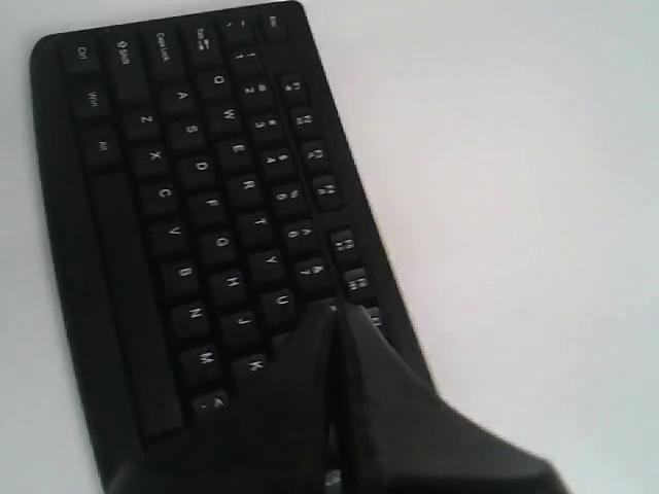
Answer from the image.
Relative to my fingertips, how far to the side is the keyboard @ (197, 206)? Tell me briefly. 6.1 centimetres left, more or less.
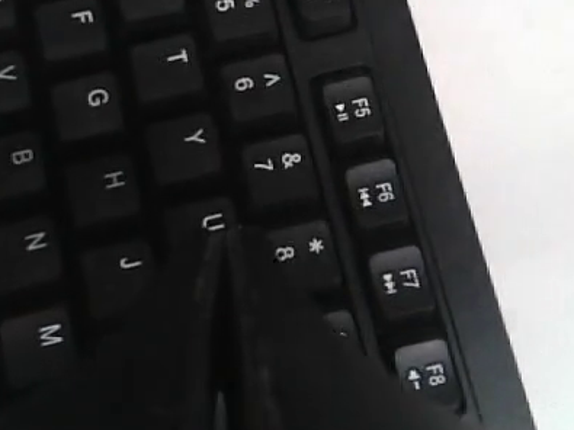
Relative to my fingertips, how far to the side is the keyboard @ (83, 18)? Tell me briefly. 3.0 centimetres left, more or less.
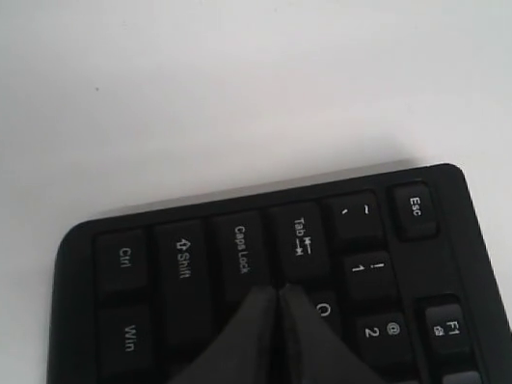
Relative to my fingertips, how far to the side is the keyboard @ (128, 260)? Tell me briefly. 4.7 centimetres left, more or less.
